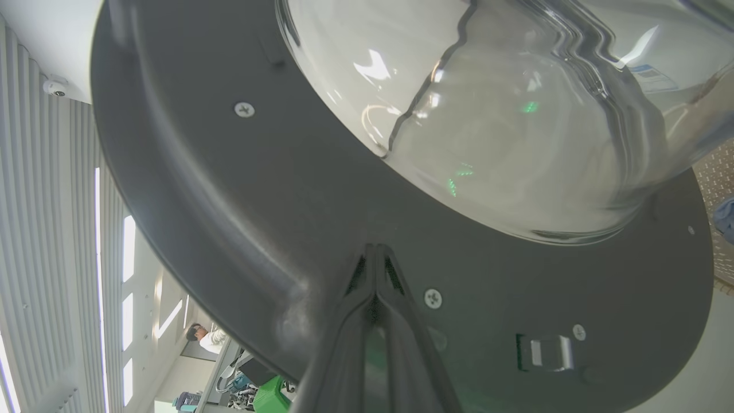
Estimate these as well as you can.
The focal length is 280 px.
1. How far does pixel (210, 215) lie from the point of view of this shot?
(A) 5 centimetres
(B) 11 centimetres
B
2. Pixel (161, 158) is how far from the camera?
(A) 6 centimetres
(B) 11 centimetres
B
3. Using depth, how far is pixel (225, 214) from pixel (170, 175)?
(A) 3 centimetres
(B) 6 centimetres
A
